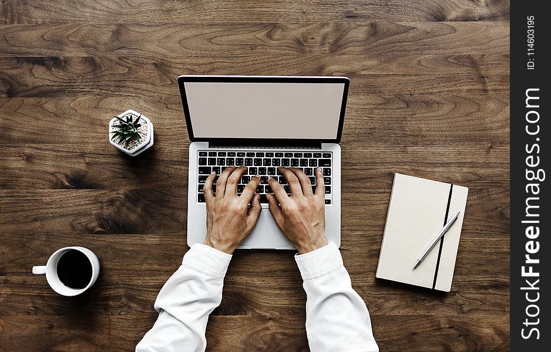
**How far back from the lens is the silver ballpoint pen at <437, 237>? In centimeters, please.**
106.3 cm

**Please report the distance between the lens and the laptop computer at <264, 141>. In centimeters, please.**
105.6 cm

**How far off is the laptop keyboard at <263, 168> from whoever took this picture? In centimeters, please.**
107.0 cm

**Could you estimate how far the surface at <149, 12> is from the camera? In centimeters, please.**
113.4 cm

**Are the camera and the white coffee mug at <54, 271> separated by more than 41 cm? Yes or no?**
yes

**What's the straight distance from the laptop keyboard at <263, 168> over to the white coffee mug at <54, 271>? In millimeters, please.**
459 mm

